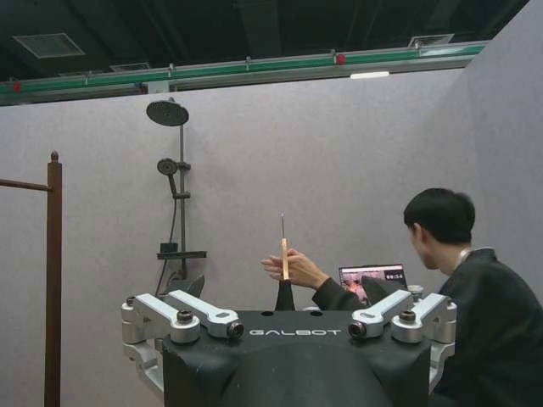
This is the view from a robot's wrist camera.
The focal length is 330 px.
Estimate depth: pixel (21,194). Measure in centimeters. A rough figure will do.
around 218 cm

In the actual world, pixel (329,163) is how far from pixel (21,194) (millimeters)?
around 2025 mm

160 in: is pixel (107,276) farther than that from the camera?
no

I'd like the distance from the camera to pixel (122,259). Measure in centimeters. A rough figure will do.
around 210 cm

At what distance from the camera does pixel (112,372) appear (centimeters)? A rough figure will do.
around 201 cm

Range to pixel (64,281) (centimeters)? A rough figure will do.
around 211 cm

